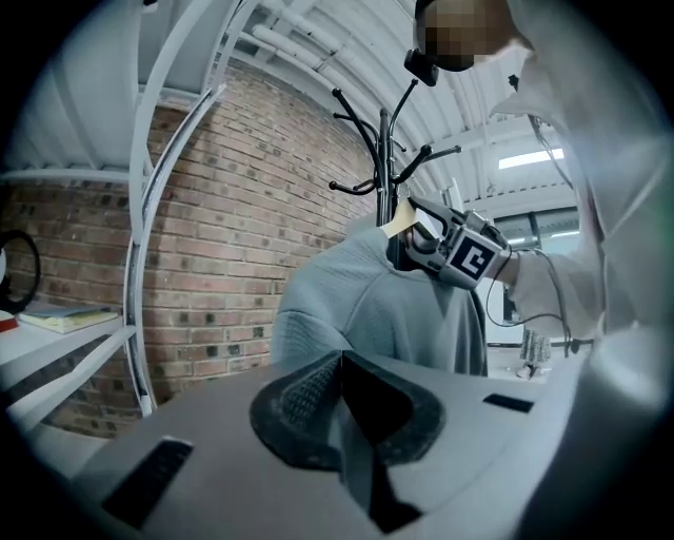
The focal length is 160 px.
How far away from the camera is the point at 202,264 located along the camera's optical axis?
0.452 metres

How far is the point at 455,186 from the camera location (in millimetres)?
463

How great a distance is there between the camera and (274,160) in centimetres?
65.3

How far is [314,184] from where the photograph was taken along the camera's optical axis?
0.816 metres

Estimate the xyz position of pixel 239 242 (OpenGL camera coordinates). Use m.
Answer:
(-0.376, 0.110, -0.547)

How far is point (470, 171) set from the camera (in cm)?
181.3

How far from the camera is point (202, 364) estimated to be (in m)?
0.409

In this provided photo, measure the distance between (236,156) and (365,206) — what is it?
2.917 feet

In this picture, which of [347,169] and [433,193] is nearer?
[433,193]

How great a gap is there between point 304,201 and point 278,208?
0.158m

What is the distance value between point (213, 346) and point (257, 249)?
1.317 ft

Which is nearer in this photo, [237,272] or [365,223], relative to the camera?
[237,272]

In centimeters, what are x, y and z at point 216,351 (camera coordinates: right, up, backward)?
(-43.5, -29.0, -45.1)

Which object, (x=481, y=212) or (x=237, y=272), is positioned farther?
(x=481, y=212)

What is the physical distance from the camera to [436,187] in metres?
1.900

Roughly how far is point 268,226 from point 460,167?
109.97 inches

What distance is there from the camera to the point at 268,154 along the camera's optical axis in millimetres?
631

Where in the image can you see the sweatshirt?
(368, 307)
